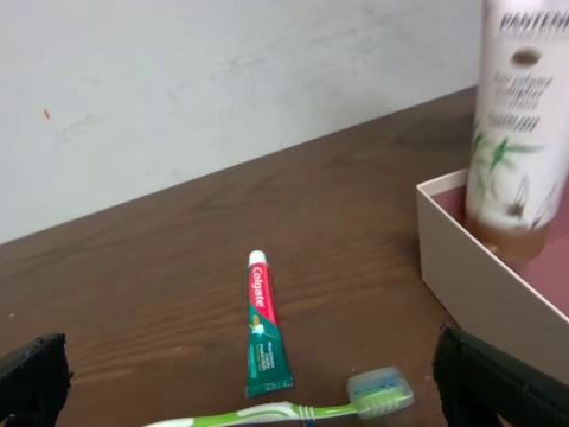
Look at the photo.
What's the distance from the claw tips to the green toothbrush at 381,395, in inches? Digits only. 7.1
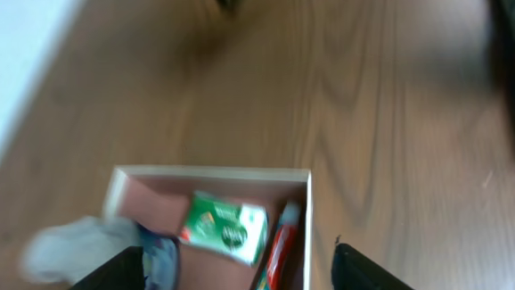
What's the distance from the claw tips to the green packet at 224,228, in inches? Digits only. 8.5
